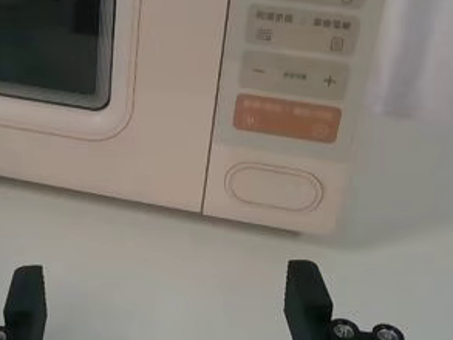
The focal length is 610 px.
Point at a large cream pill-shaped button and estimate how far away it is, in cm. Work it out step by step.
Position in the image: (252, 183)
Endpoints: (226, 180), (320, 194)
Apparent size = √((320 - 226)² + (194 - 180)²) = 95 px
Physical size ≈ 5.7 cm
Distance from the camera = focal length × physical size / apparent size = 610 × 5.7 / 95 = 36.6 cm
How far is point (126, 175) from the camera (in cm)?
38.8
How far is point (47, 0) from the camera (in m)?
0.361
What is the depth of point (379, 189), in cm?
46.3
